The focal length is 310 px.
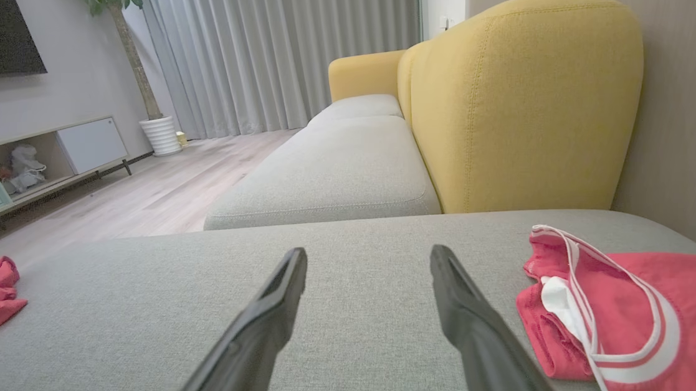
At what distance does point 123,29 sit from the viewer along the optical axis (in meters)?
3.092

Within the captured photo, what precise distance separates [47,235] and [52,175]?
0.829 metres

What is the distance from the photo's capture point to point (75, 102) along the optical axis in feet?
8.808

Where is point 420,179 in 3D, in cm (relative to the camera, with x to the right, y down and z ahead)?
(17.5, -3.8, 74.3)

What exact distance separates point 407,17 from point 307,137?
2.847 metres

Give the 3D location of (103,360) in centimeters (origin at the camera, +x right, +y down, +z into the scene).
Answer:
(-23.6, 15.8, 28.3)

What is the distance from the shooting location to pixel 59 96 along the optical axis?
2.564 m

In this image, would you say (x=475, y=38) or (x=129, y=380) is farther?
(x=475, y=38)

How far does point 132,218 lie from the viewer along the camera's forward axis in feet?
5.760

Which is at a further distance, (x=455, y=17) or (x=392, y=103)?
(x=392, y=103)

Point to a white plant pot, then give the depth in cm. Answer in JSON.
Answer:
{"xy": [161, 135], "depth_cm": 332.0}

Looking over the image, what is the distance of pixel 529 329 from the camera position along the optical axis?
239mm

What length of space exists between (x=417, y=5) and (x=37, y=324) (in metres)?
3.867

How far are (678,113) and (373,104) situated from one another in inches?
70.14

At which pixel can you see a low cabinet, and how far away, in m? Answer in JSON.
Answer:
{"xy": [34, 164], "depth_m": 2.184}

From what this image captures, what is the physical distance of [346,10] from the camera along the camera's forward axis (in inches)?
136.95

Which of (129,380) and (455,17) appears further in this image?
(455,17)

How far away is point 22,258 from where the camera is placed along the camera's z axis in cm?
147.0

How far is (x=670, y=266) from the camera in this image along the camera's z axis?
0.240 metres
